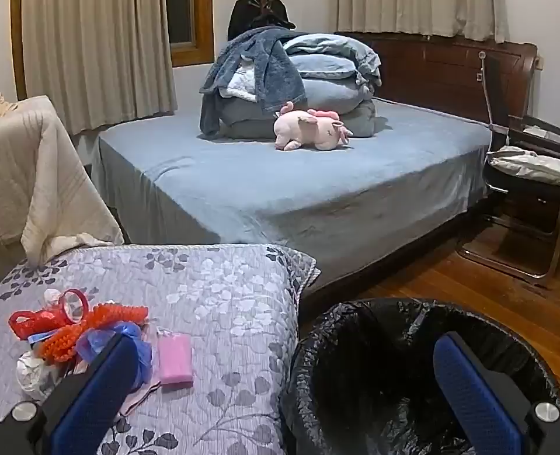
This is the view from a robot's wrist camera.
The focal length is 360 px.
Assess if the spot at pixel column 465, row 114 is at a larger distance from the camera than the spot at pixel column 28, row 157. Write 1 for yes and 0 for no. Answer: 1
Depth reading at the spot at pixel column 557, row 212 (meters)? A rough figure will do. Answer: 1.5 m
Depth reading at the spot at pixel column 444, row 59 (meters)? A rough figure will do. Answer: 2.1 m
